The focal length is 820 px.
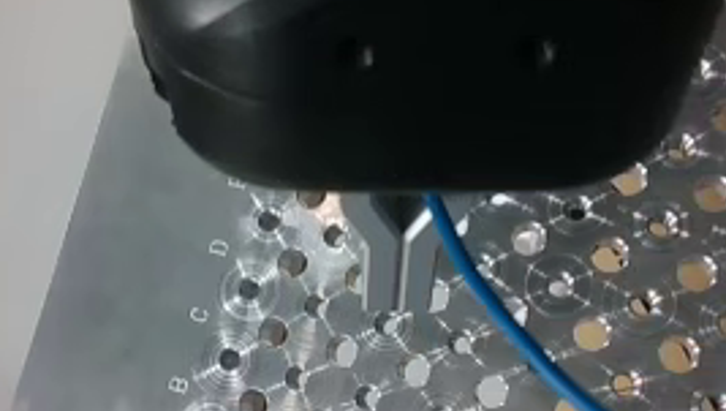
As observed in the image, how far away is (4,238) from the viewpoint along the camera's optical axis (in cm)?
104.9

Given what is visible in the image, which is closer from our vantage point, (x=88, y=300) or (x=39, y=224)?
(x=88, y=300)

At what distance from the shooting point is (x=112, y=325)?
0.234 m

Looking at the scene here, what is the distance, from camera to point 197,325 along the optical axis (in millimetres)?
228

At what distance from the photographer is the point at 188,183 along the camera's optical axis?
0.240 m

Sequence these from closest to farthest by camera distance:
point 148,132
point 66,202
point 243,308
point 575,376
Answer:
1. point 575,376
2. point 243,308
3. point 148,132
4. point 66,202

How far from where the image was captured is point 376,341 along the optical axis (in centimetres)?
21.6

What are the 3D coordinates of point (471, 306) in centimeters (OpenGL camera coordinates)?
(2.8, -2.6, -21.2)

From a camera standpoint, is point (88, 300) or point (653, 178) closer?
point (653, 178)

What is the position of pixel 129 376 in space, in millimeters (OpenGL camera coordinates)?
(-66, -48, -229)

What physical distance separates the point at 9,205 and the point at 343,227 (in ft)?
3.108

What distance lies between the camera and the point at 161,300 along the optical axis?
233 millimetres

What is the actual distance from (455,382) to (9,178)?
3.245 feet

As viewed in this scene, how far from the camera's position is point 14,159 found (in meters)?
1.073

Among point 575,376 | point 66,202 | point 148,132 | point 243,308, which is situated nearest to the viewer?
point 575,376

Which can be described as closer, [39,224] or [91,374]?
[91,374]

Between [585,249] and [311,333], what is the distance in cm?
7.4

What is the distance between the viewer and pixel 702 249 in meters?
0.204

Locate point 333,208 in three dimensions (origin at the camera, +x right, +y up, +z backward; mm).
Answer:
(-8, -1, -228)

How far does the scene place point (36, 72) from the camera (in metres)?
1.095

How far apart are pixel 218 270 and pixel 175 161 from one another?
1.43 inches

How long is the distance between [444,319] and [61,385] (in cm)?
11.2

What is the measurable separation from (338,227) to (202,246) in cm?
4.0
